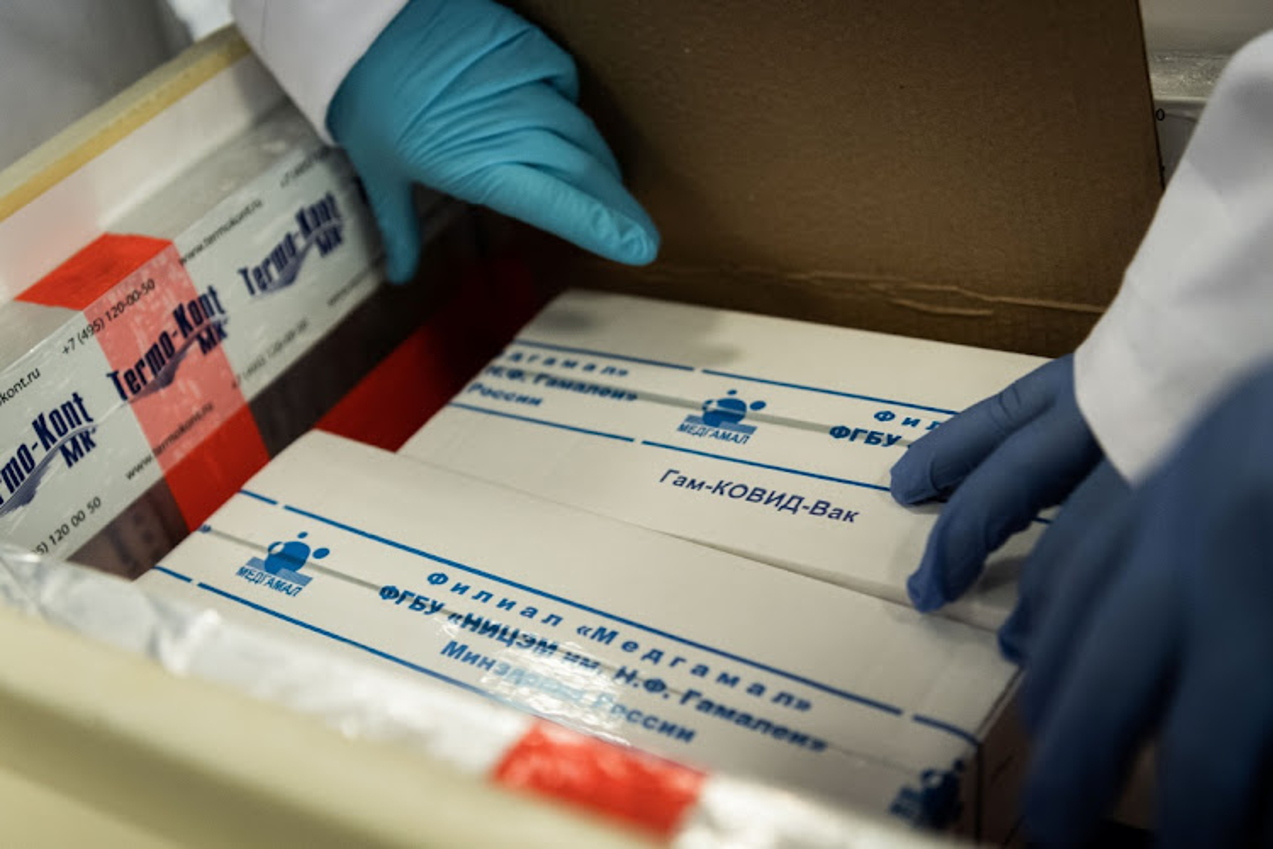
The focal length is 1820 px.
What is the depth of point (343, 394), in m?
0.887
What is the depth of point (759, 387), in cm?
76.8
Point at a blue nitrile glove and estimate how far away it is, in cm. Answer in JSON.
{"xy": [993, 476], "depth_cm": 62.0}
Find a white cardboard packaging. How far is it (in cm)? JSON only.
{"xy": [610, 630], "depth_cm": 66.5}
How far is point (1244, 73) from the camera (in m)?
0.548
